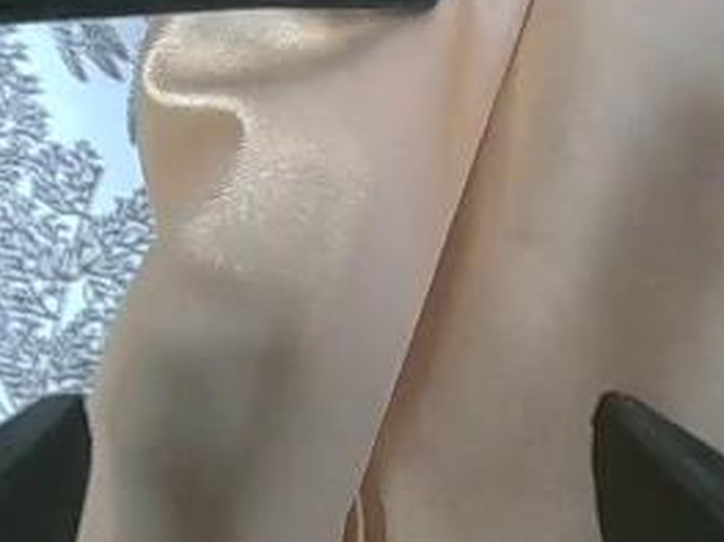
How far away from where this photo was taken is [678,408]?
0.16 meters

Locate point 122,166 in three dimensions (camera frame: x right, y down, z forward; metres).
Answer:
(-0.043, -0.019, 0.194)

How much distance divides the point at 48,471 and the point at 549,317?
0.250 feet

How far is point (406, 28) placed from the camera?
14.7 centimetres

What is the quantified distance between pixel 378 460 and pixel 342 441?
0.062ft

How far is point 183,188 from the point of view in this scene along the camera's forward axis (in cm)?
14.9

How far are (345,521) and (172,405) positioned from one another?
0.109 ft

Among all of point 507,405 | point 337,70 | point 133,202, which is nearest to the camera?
point 337,70

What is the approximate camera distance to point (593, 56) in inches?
6.27

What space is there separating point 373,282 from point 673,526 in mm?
56

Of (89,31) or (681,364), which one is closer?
(681,364)

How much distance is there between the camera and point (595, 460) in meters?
0.15

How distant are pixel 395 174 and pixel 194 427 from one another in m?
0.05

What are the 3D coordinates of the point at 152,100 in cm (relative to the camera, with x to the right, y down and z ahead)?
(-2.8, -2.3, 14.6)

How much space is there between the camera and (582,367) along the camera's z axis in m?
0.16

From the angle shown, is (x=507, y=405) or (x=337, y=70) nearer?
(x=337, y=70)

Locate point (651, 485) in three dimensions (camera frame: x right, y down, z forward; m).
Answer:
(0.032, 0.024, 0.122)

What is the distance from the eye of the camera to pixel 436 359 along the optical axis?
17.1 centimetres

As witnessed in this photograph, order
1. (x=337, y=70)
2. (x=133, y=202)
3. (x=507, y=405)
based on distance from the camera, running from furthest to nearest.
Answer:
(x=133, y=202), (x=507, y=405), (x=337, y=70)

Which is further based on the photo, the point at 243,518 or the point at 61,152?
the point at 61,152

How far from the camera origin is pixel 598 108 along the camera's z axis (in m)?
0.16

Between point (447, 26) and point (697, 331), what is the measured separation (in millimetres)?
56

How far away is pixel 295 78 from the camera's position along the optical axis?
0.14 m
